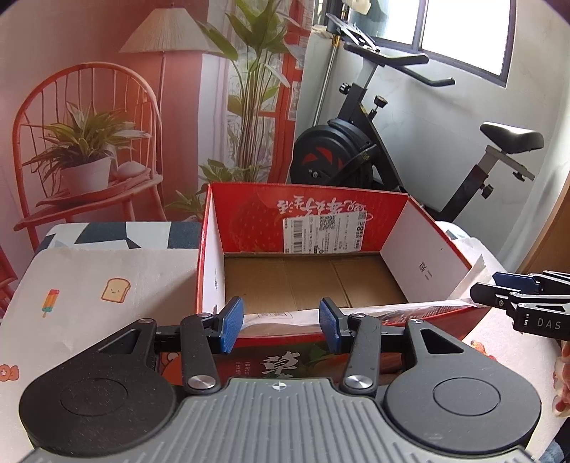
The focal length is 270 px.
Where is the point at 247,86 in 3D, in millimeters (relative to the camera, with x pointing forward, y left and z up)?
(708, 99, 468)

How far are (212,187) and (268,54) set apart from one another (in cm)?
61.5

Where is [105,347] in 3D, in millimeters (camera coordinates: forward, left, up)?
(69, 58, -35)

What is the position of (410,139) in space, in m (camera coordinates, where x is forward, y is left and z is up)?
(1.105, -0.625, 0.485)

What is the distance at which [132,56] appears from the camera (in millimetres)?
445

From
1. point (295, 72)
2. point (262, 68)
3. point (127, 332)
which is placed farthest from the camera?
point (295, 72)

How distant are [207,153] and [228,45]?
33.8cm

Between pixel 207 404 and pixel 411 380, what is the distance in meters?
0.051

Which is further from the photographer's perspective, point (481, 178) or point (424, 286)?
point (481, 178)

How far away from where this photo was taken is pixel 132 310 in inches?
12.13

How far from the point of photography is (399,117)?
110.6cm

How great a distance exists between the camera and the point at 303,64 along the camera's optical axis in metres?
0.782

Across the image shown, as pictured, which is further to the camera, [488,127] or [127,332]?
[488,127]

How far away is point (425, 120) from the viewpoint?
1007 mm

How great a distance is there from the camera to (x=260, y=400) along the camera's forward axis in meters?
0.055

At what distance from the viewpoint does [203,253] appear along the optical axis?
0.222 metres

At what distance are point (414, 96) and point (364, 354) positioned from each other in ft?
4.314

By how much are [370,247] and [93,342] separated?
443mm

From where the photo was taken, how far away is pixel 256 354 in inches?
6.98

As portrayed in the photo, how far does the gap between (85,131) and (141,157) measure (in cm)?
18.3

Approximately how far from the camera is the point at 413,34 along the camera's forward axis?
37.49 inches

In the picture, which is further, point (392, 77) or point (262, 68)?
point (392, 77)

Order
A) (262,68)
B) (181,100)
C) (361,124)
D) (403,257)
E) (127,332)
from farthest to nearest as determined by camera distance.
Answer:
(361,124) → (262,68) → (181,100) → (403,257) → (127,332)
